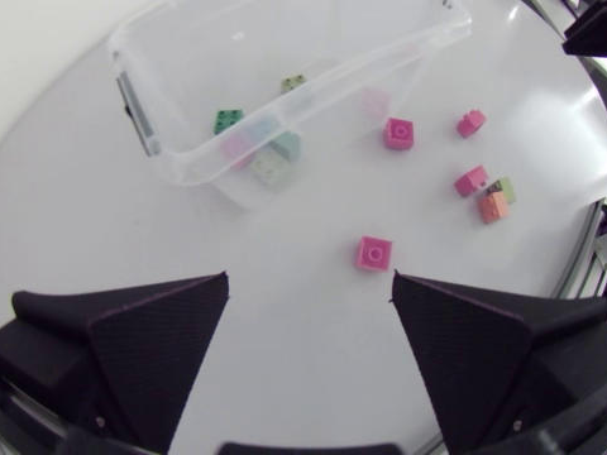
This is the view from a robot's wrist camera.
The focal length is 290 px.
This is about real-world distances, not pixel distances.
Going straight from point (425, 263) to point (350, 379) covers 0.151 metres.
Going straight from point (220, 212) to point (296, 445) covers 0.280 metres.
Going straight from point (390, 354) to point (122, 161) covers 0.413 metres.
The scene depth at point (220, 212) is 0.313 metres.
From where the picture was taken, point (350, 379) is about 0.271 metres away.
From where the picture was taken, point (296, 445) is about 0.252 metres away.
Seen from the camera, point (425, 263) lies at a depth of 0.297 metres.
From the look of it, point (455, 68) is 0.363 metres from the camera.
